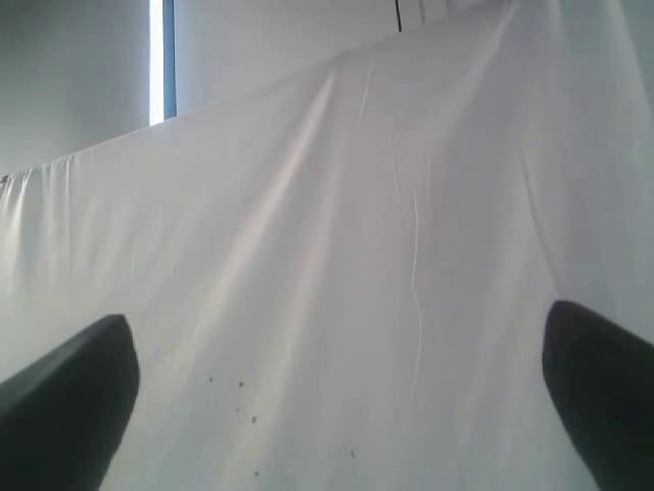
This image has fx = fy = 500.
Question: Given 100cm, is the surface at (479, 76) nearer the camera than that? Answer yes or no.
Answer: yes

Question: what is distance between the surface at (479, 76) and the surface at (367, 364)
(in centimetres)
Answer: Close to 28.6cm.

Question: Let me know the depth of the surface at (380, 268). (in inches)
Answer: Estimated at 17.7in.

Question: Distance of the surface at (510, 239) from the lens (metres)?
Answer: It's 0.417m away.

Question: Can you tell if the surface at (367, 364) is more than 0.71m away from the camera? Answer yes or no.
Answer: no

